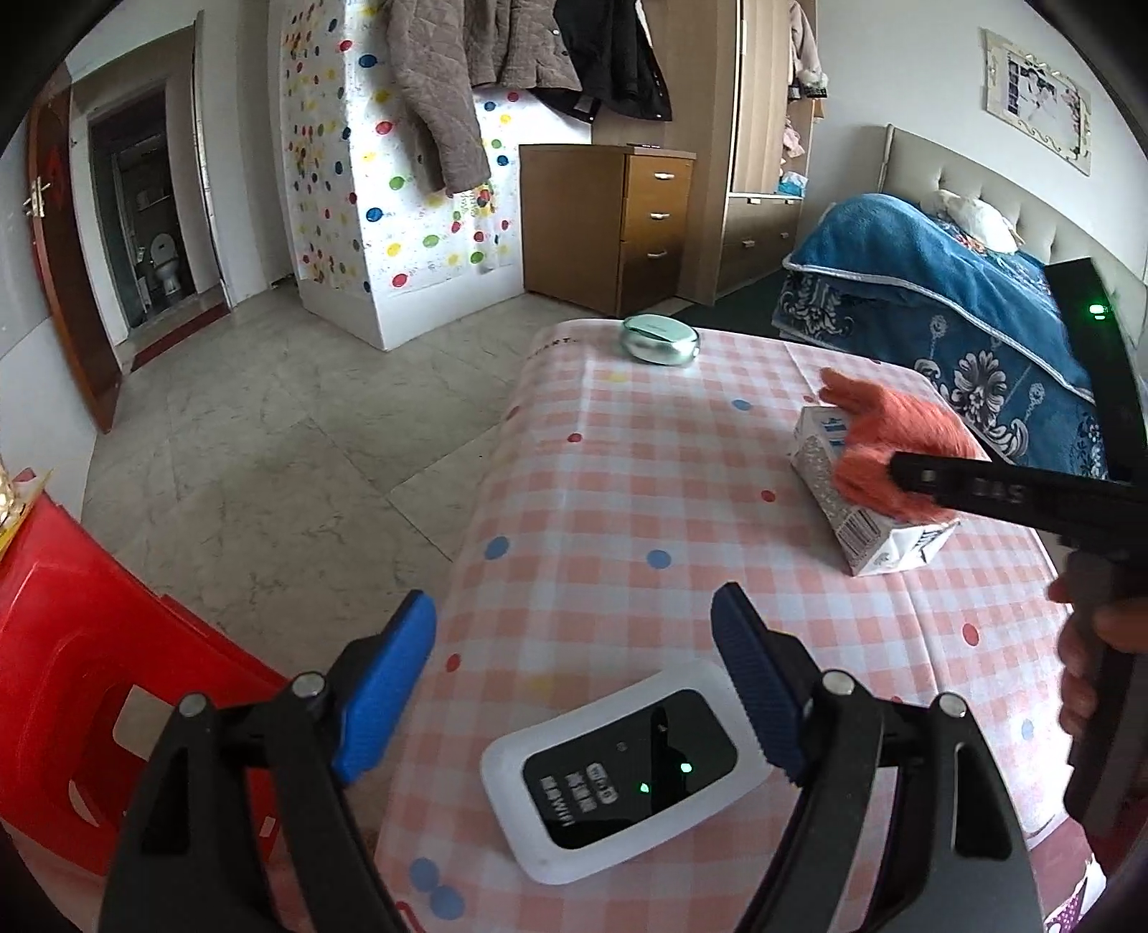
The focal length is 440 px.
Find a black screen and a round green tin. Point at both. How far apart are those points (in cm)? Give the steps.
Black screen: at (624, 772), depth ≈ 12.1 cm
Round green tin: at (661, 339), depth ≈ 32.9 cm
Gap across the image ≈ 21.4 cm
Depth gap = 32.9 - 12.1 = 20.8 cm
Total distance = sqrt(gap across the image^2 + depth gap^2) = sqrt(21.4^2 + 20.8^2) = 29.8 cm
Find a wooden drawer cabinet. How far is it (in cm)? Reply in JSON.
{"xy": [610, 222], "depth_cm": 116.0}
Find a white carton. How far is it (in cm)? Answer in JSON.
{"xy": [871, 527], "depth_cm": 17.6}
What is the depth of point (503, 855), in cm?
11.0
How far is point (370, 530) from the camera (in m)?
0.758
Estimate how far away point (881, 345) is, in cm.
48.6
